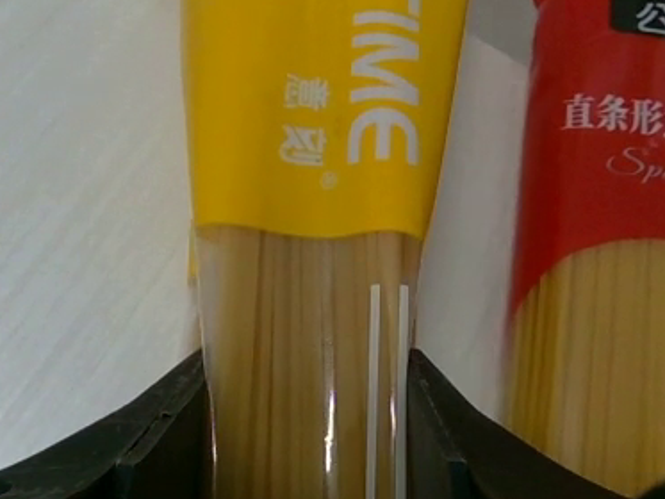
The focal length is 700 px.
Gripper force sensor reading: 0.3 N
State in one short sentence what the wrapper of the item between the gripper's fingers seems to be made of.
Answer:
The wrapper seems to be made of plastic.
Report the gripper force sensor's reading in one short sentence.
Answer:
The gripper force sensor reads 0.3 N.
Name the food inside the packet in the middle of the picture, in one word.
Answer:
Spaghetti
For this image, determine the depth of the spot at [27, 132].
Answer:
178 millimeters
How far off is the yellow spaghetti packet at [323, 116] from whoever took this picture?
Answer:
142 millimeters
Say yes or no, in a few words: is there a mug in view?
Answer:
No, there is no mug.
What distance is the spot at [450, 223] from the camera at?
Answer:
197 millimeters
